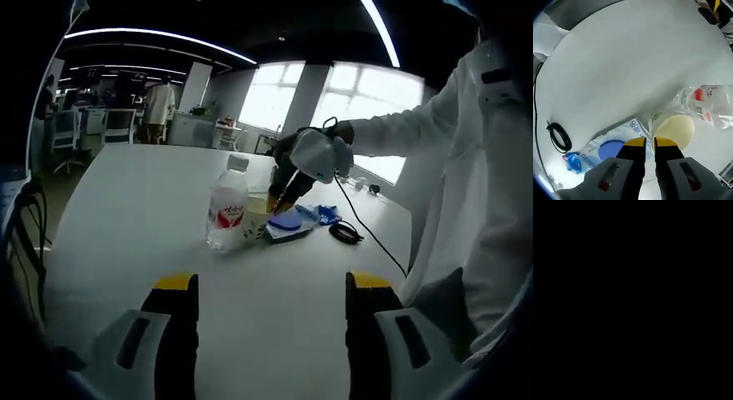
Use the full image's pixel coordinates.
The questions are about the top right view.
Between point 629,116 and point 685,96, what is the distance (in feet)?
0.382

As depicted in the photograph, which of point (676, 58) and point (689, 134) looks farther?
point (676, 58)

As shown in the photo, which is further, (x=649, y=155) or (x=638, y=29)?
(x=649, y=155)

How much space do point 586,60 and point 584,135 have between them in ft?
0.597

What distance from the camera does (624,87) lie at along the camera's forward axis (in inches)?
6.94

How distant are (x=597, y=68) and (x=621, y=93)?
78 millimetres

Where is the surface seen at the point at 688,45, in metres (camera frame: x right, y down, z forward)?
(0.134, -0.139, 0.160)

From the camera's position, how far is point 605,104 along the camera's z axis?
0.181 metres

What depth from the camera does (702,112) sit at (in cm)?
8.7

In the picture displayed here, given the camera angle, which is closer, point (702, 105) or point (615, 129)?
point (702, 105)

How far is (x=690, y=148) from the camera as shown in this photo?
0.625ft

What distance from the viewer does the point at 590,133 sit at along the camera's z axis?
0.190 m

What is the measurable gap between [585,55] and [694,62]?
0.880 feet

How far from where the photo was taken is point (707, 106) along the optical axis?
2.98 inches

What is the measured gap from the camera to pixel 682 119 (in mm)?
97

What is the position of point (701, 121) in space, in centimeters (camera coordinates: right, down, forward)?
(18.1, 6.1, 18.1)

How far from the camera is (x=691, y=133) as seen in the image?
0.303 feet
